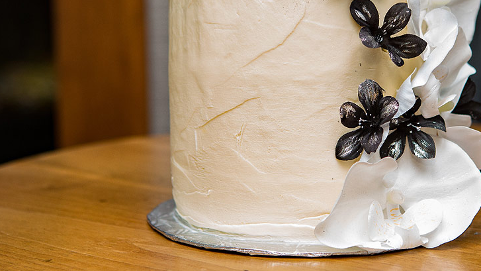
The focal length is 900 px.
Find the depth of the point at (435, 124). I need it in centimetres. Tell me briefly.
=> The point at (435, 124) sits about 53.8 cm away.
From the camera, how far is the silver cake board at (238, 243) (centimetres)? Tell me briefly.
=> Looks like 53.0 cm.
Work out how far the white wedding cake at (327, 81) is from the camera's viewpoint. I need it in centimetres. Tell me briefly.
=> Around 53.2 cm.
The white wedding cake at (327, 81) to the silver cake board at (238, 243), how far (centimetres)? Tell me briefly.
=> Just about 10.8 cm.
How far into the scene is the point at (429, 103), counting from the camera (centimetres)? Tell me briefly.
=> Close to 53.5 cm.
Please tell me the depth of the point at (186, 37) as seen from the camera. I need it in centimetres. Tell me briefly.
=> It's about 56.0 cm away.
What distance is the point at (284, 182) from the camera at (centimetres)? Tell me briefly.
=> 53.5 cm, roughly.
